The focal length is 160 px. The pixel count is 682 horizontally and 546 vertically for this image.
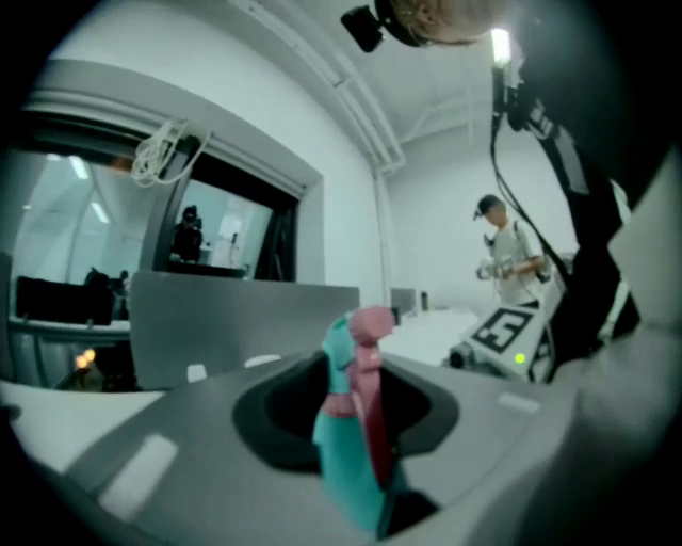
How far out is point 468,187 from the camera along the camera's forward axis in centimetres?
159.8

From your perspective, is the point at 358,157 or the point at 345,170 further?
the point at 358,157

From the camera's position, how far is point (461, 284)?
161.8cm

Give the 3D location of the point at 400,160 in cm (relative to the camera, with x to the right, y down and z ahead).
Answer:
(76.5, -150.9, 181.5)

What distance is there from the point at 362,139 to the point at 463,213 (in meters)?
1.530

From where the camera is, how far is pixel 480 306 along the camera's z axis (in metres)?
1.473

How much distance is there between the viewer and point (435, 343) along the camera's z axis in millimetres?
546

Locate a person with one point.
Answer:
[513,262]

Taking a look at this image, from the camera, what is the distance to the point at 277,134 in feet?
2.194

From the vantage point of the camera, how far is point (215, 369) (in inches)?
10.83

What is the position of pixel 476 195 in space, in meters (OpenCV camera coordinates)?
(1.673, -0.971, 1.539)

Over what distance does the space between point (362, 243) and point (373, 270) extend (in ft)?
1.016

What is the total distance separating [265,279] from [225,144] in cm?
87.7

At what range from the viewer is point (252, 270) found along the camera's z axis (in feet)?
4.153

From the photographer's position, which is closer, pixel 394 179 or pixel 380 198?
pixel 380 198

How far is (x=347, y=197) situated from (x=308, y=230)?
1.643 ft

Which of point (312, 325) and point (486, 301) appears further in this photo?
point (486, 301)

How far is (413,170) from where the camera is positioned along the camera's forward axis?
2.027m
